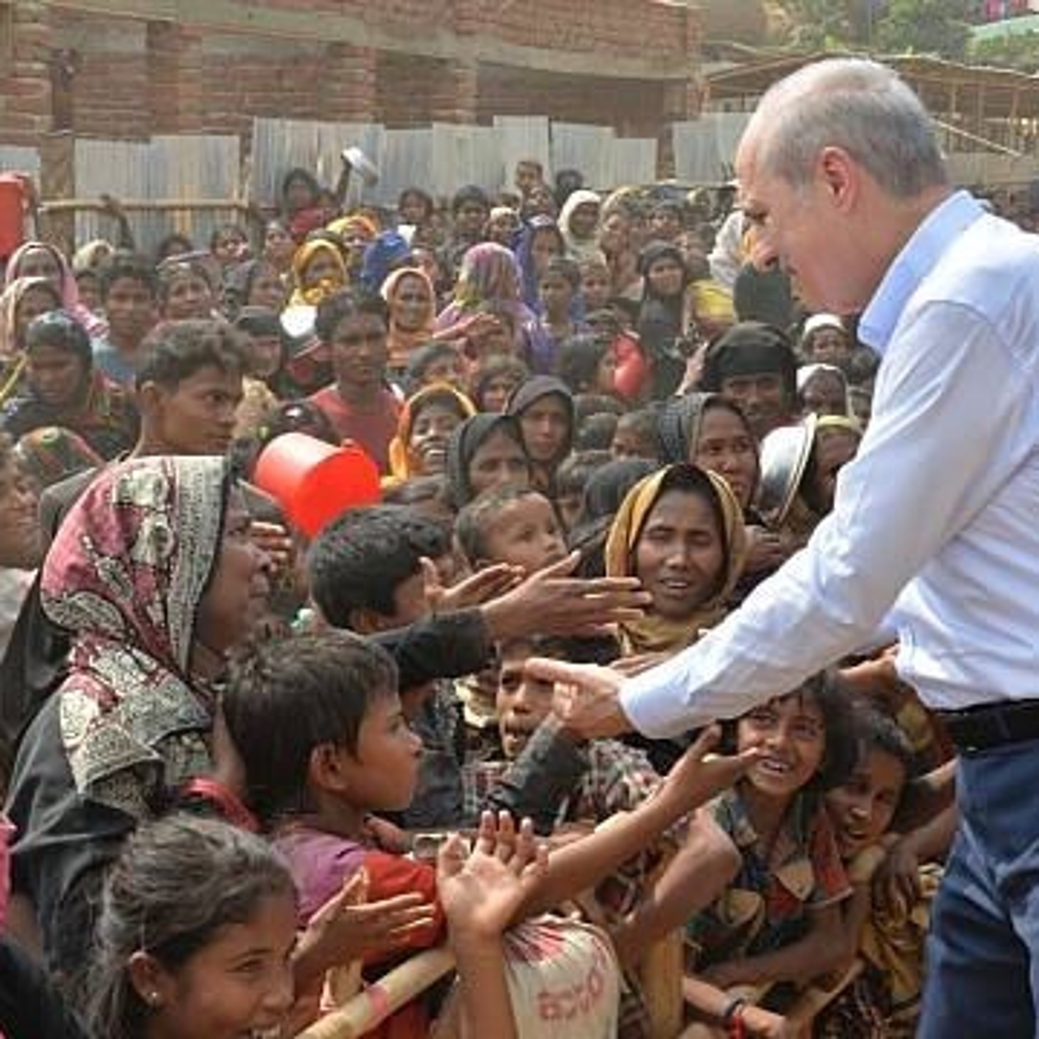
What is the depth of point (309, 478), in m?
5.357
